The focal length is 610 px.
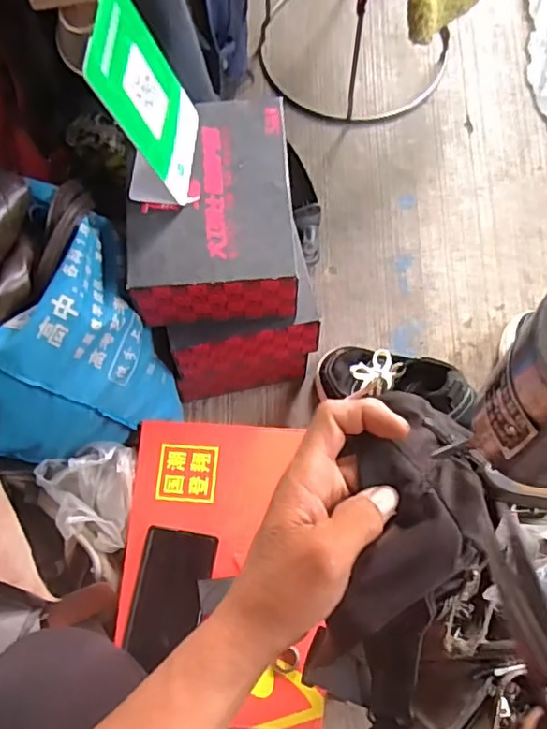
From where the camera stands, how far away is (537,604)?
0.915 ft

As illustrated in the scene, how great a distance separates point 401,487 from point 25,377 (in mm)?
397

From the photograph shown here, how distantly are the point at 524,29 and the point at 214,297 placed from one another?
70.7 cm

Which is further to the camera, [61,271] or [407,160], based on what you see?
[407,160]

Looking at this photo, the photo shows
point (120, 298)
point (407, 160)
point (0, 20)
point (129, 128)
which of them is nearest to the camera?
point (129, 128)

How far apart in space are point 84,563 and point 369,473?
43.4cm

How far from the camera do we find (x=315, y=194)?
89.6 cm

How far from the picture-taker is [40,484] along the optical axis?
642mm

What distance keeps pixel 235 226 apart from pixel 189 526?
31.0 cm

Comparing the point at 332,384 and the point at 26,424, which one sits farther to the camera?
the point at 332,384

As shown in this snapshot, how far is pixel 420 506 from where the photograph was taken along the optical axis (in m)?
0.33

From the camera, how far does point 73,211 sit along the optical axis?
633mm

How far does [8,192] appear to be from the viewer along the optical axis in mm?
611

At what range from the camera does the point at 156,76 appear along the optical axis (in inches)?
24.49

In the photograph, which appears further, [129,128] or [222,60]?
[222,60]

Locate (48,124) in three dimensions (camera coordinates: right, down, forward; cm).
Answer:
(-28.0, -28.7, 83.8)

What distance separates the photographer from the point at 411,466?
0.34 m

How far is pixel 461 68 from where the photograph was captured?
99.9 cm

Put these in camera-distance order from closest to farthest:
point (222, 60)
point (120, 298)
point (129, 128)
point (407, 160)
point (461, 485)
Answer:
point (461, 485) < point (129, 128) < point (120, 298) < point (222, 60) < point (407, 160)

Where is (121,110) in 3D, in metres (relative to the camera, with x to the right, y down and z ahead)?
(-0.127, -0.205, 0.565)

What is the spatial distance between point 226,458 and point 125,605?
0.618ft

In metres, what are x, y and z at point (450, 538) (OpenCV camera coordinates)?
(0.096, 0.095, 0.318)

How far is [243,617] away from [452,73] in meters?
0.93
